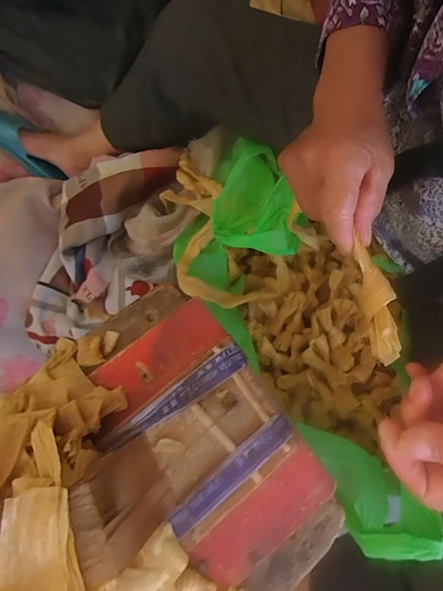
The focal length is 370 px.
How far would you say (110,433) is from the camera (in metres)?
0.279

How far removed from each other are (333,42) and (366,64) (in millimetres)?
48

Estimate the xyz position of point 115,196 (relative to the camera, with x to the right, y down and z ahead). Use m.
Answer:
(-0.173, -0.174, 0.641)

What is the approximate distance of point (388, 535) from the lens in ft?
0.934

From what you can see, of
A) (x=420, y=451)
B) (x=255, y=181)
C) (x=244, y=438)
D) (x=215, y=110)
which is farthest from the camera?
(x=215, y=110)

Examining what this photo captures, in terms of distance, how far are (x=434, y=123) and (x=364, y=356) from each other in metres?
0.275

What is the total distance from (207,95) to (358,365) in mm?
421

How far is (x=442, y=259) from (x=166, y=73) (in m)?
0.410

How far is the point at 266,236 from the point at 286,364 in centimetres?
16.7

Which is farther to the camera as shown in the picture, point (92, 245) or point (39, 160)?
point (39, 160)

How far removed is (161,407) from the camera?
0.269 m

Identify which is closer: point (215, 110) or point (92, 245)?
point (215, 110)

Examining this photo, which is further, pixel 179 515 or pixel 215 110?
pixel 215 110

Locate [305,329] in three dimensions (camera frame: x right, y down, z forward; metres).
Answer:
(0.110, 0.040, 0.470)

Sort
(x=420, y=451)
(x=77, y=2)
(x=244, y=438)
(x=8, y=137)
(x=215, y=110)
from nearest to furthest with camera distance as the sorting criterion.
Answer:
(x=420, y=451) → (x=244, y=438) → (x=215, y=110) → (x=77, y=2) → (x=8, y=137)

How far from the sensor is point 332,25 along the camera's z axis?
10.53 inches

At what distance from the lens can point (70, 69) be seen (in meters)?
0.699

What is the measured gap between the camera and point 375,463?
1.185 feet

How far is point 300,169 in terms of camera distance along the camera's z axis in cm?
23.5

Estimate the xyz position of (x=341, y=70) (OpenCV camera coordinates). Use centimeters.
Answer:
(9.5, -18.0, 25.6)

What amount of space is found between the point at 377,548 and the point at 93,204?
0.610 metres

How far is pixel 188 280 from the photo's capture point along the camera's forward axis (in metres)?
0.478

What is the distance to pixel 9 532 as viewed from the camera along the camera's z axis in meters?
0.193
